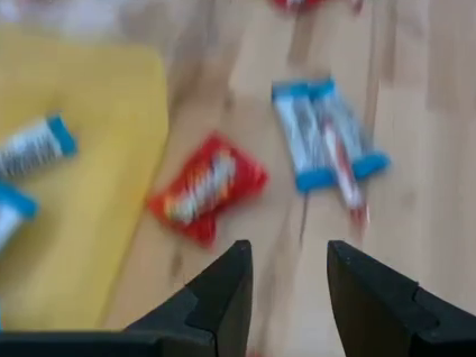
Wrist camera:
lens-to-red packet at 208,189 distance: 264 millimetres
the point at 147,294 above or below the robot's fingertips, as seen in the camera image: below
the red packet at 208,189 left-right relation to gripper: left
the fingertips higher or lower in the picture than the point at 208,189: lower
